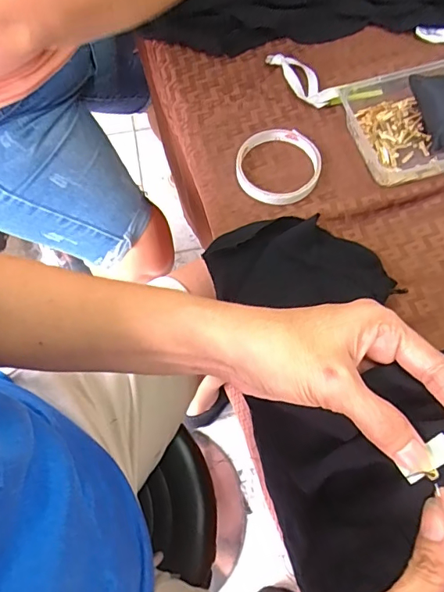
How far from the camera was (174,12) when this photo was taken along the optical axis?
54.7 centimetres

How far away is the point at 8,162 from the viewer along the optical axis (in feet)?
2.07

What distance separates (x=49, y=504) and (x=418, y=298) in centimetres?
34.8

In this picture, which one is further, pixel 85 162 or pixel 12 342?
pixel 85 162

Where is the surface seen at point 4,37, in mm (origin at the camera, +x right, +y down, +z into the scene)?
(-186, -222, 397)

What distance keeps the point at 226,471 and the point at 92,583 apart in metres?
0.69

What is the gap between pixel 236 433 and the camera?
3.325 ft

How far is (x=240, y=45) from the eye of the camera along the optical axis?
0.54 meters

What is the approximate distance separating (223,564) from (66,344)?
2.692 feet

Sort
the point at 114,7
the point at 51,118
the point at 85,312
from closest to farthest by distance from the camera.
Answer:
1. the point at 85,312
2. the point at 114,7
3. the point at 51,118

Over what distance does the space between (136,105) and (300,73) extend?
17.33 inches

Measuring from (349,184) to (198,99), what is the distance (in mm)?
193

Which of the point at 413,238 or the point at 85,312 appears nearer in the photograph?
the point at 85,312

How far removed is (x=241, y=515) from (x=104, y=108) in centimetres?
84.2

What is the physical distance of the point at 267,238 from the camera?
429 millimetres

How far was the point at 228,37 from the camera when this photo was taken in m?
0.54

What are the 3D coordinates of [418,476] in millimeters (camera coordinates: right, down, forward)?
(99, 91, 234)

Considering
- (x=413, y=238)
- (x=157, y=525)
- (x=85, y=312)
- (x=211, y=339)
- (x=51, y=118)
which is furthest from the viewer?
(x=51, y=118)

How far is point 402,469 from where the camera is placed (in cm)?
23.7

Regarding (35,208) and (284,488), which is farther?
(35,208)

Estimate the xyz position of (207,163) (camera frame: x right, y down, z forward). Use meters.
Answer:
(-0.015, -0.138, 0.483)

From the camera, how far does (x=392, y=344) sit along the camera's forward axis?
247 millimetres

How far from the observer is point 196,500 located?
1.776 feet
